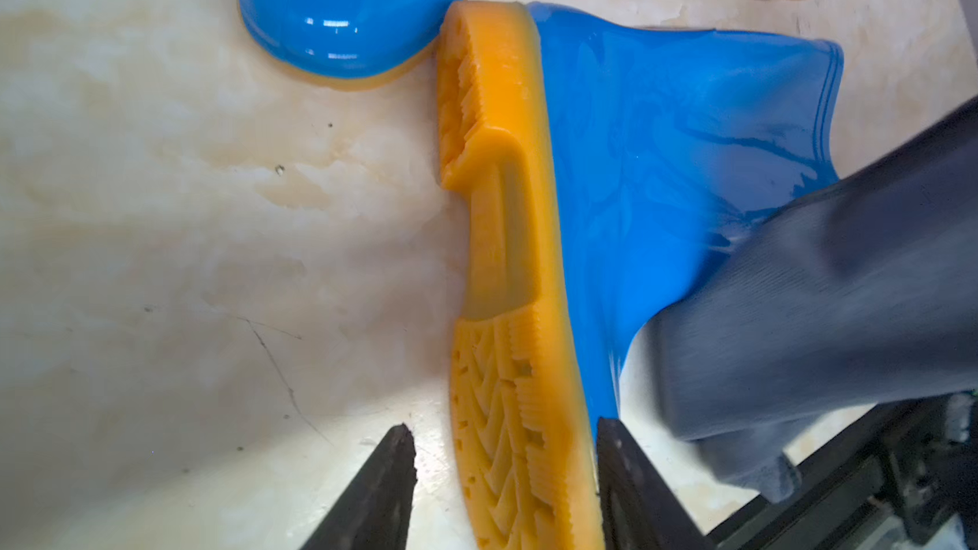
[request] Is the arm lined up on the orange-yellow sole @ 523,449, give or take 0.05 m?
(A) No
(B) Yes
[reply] (B)
